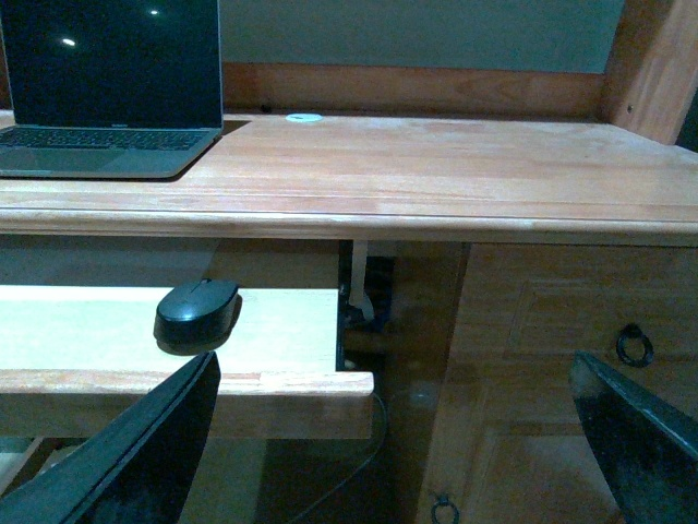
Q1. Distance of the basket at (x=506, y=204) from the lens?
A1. I can't spot any basket.

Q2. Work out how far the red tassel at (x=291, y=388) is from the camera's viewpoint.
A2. I don't see the red tassel anywhere in the frame.

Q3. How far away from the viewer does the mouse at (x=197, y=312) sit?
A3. From where the picture was taken, the mouse at (x=197, y=312) is about 13.5 in away.

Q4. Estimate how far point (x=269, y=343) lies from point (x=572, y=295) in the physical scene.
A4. Point (x=269, y=343) lies at a distance from point (x=572, y=295) of about 11.9 in.

